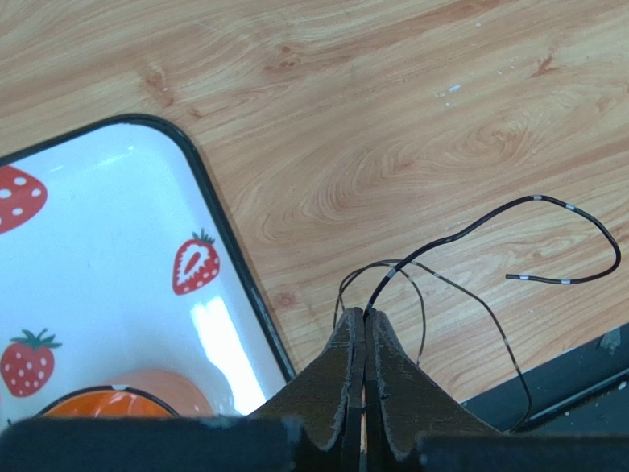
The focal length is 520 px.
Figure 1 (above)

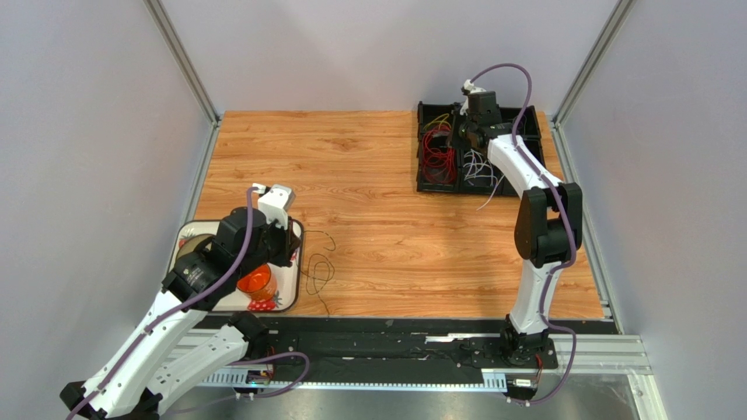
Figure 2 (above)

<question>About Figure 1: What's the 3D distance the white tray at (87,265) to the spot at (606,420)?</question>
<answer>roughly 37.7cm</answer>
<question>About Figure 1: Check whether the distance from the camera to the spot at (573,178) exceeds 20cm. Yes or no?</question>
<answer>Yes</answer>
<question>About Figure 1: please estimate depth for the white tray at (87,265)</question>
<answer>Looks like 35.6cm.</answer>
